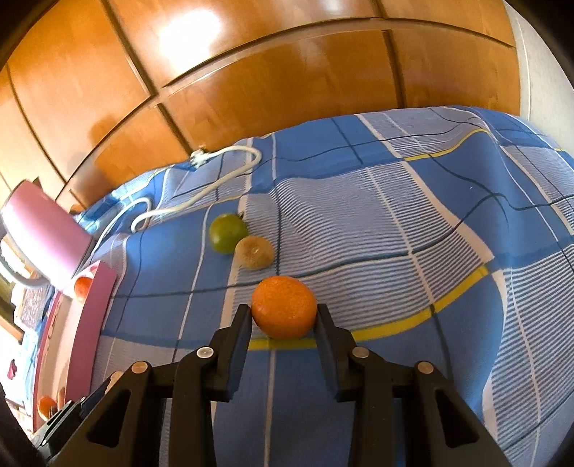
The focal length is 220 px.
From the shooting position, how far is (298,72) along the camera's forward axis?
280mm

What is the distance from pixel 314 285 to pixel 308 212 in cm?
7.0

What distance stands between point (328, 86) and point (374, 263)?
30.2 centimetres

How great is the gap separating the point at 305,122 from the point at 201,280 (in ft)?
0.983

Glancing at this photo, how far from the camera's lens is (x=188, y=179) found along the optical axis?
0.320 meters

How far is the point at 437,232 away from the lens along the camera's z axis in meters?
0.133

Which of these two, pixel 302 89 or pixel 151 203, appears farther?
pixel 151 203

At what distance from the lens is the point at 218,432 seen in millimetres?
84

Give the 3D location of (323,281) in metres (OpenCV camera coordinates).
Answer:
(0.024, 0.031, 0.140)

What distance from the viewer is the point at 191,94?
0.293 m

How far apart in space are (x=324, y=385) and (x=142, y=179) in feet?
1.537

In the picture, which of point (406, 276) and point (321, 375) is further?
point (406, 276)

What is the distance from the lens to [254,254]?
152 mm

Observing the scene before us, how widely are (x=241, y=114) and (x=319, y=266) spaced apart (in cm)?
30.1

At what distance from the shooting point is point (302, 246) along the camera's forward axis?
16.6 cm

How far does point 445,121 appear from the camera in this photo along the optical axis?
22.9cm

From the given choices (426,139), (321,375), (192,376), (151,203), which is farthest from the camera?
(151,203)

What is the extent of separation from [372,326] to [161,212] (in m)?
0.234

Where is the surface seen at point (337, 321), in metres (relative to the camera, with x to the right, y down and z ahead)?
(0.029, 0.050, 0.118)

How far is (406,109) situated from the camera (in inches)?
10.91

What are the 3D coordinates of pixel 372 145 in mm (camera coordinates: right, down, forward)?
(100, -104, 231)

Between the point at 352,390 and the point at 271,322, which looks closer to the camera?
the point at 352,390

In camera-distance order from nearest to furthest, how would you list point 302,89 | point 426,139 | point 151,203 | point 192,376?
1. point 192,376
2. point 426,139
3. point 302,89
4. point 151,203
